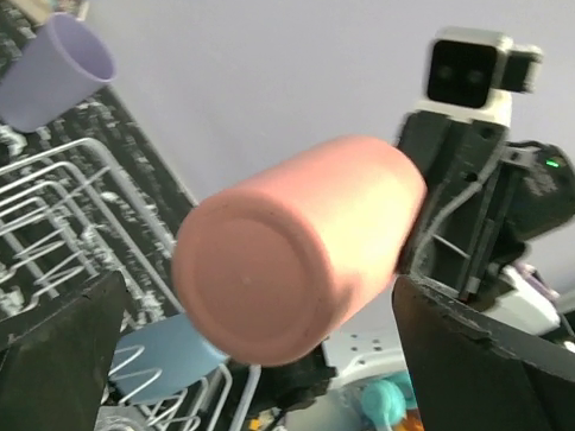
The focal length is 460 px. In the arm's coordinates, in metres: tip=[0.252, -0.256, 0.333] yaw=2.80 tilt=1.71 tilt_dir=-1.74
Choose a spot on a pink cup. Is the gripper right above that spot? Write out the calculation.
Pink cup: pixel (283, 253)
Going straight down, the gripper lands at: (259, 281)
Gap right in the picture ≈ -0.002 m
Gap up in the picture ≈ 0.003 m
Picture right, in the arm's axes = (cos(yaw), sin(yaw)) = (cos(2.80), sin(2.80)) = (-0.942, 0.335)
Picture up, in the arm's axes = (-sin(yaw), cos(yaw)) = (-0.335, -0.942)
Move = gap right × picture right + gap up × picture up = -0.002 × (-0.942, 0.335) + 0.003 × (-0.335, -0.942) = (0.001, -0.003) m
Goal = tip + move = (0.252, -0.256) + (0.001, -0.003) = (0.253, -0.259) m
Length of the move = √(0.001² + (-0.003)²) = 0.003 m
Lined up (within 0.02 m)? 0.003 < 0.02, so yes
